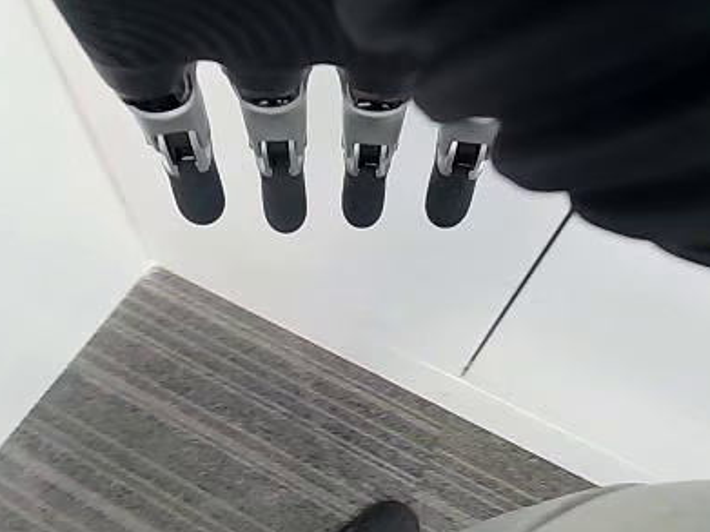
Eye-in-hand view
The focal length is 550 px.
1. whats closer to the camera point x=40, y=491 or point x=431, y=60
point x=431, y=60
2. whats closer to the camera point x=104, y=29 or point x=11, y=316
point x=104, y=29
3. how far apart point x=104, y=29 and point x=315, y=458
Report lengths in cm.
58.1
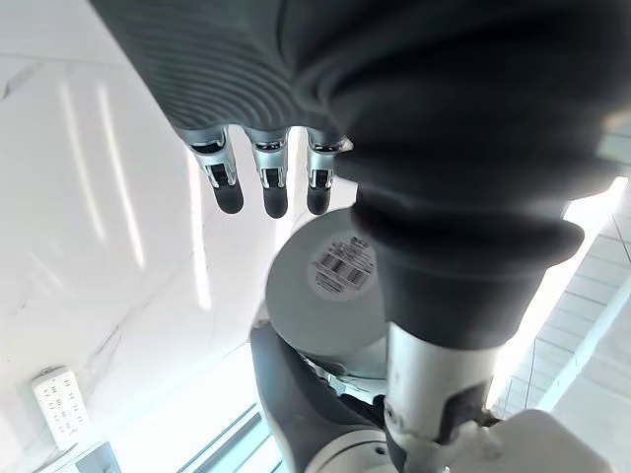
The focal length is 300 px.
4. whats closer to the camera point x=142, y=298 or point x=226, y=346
point x=142, y=298
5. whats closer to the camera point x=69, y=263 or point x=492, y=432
point x=492, y=432
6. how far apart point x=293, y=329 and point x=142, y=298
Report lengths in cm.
61.6
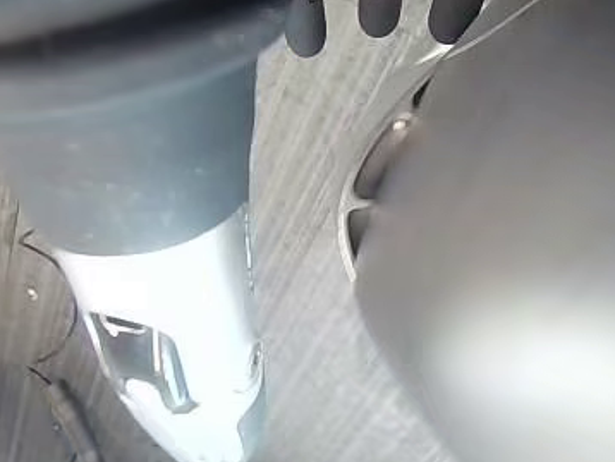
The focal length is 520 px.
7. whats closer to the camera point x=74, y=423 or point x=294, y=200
point x=294, y=200
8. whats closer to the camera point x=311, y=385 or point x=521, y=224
point x=521, y=224
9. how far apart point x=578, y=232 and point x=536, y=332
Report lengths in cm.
2.7
